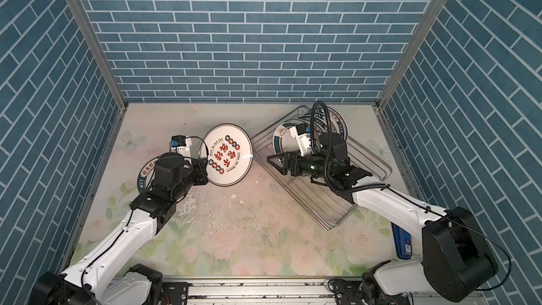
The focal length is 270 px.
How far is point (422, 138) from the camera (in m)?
1.009
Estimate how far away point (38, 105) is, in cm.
75.7
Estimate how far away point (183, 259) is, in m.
0.820
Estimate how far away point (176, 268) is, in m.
0.804
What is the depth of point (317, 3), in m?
0.919
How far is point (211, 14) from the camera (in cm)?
94.6
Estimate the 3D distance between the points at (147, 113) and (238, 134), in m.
0.536
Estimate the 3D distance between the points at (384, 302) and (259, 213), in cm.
40.6
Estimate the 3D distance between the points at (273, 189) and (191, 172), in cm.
35.9
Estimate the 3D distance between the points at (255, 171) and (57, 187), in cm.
64.1
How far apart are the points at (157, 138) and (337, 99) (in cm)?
82.3
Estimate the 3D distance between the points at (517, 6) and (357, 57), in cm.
47.7
